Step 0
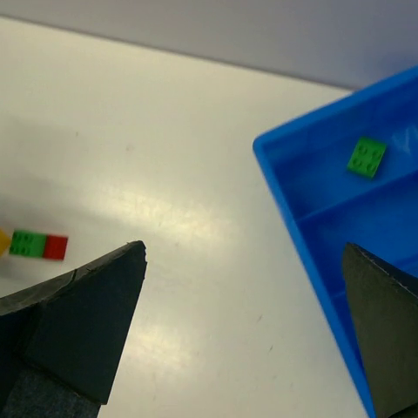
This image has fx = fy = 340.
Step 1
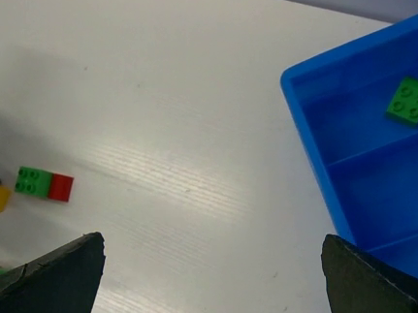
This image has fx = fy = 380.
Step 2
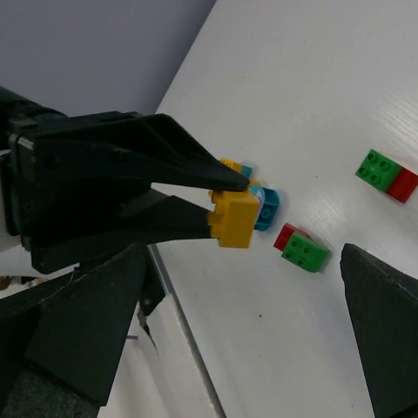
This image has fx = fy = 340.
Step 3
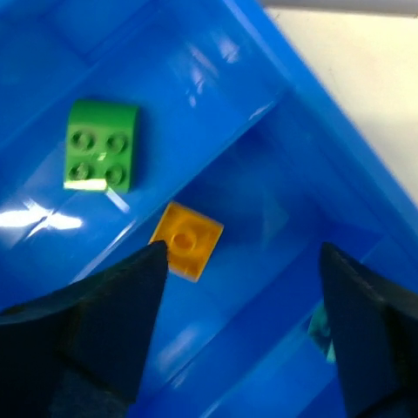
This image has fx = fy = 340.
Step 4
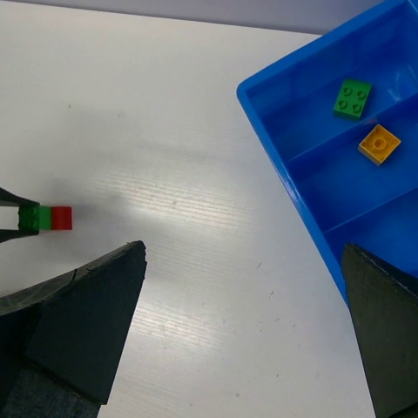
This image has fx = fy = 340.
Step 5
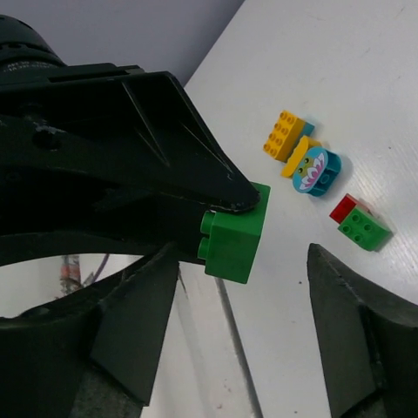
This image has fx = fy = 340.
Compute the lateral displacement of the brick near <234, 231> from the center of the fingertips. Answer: 0.2 cm left
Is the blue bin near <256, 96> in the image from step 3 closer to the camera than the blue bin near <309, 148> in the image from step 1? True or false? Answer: true
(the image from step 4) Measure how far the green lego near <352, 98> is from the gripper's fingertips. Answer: 30.2 cm
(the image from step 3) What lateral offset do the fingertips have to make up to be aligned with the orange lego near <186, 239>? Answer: 3.0 cm left
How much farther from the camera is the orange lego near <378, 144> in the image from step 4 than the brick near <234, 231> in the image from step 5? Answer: 25.3 cm
